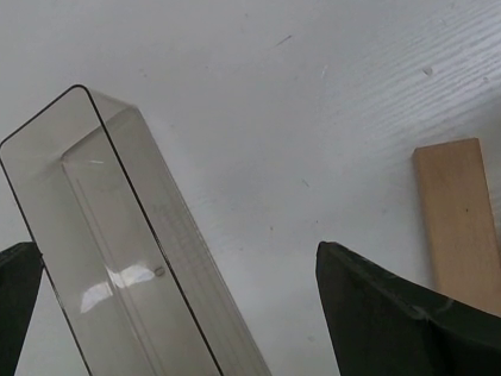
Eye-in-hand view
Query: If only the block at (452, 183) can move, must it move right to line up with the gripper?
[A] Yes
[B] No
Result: B
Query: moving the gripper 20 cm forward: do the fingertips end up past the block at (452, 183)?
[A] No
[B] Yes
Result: B
